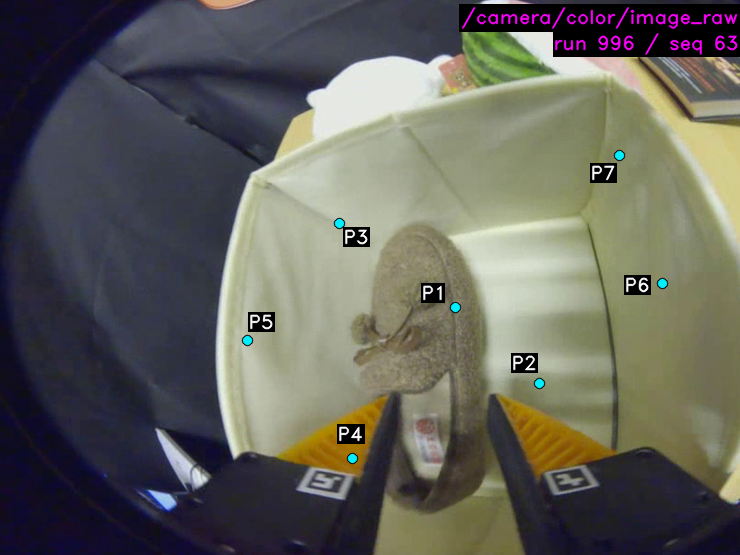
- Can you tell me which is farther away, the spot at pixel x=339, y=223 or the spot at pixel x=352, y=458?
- Looks like the spot at pixel x=339, y=223.
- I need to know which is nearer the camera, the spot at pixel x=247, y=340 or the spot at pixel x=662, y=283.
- The spot at pixel x=662, y=283 is closer.
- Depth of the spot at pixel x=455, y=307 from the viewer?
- Approximately 16.6 cm.
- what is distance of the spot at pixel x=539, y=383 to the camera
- Estimated at 18.1 cm.
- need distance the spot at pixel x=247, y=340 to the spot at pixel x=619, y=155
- I get 20.8 cm.
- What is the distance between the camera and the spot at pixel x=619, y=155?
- Looks like 8.9 cm.
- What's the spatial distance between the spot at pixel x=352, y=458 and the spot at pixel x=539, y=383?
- 16.3 cm
